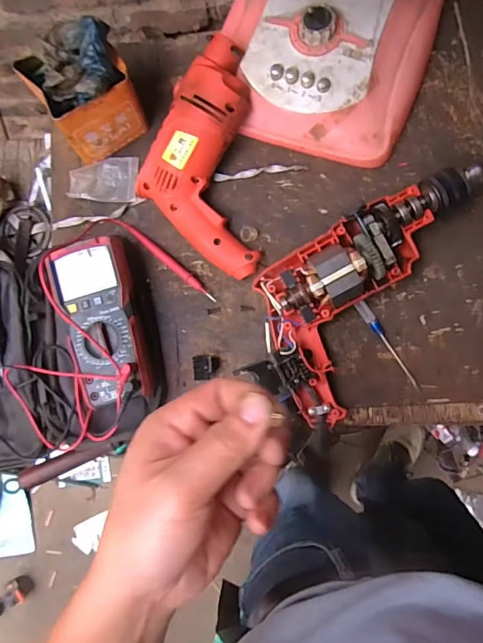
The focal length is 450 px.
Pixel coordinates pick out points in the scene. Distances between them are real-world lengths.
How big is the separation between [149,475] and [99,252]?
0.377 meters

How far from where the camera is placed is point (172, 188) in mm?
518

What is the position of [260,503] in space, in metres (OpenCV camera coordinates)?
(0.010, 0.093, 0.232)

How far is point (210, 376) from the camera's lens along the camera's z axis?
51.3cm

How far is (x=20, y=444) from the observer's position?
53.0 centimetres

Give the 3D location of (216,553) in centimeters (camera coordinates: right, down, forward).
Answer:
(-1.4, 12.5, 24.6)

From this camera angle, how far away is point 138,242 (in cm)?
55.3

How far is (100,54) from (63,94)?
56 millimetres

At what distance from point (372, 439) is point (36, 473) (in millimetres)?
872

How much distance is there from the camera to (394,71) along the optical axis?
1.623 feet

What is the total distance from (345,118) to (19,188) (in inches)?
16.11

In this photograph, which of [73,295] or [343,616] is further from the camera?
[73,295]

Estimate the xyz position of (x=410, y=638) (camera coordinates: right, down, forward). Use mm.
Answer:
(117, 220, 317)

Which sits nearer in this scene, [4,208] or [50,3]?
[4,208]

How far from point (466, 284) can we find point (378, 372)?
0.136 metres

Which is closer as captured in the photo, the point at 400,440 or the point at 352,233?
the point at 352,233

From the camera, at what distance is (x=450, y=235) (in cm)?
50.6

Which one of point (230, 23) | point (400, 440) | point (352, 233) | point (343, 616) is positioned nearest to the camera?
point (343, 616)

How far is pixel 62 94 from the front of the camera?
1.578 feet

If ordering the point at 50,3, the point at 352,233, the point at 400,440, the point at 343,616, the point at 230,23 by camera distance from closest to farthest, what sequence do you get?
the point at 343,616, the point at 352,233, the point at 230,23, the point at 50,3, the point at 400,440

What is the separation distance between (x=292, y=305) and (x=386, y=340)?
0.115m

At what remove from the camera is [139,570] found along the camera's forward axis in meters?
0.216

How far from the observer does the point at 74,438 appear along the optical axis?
1.648 feet
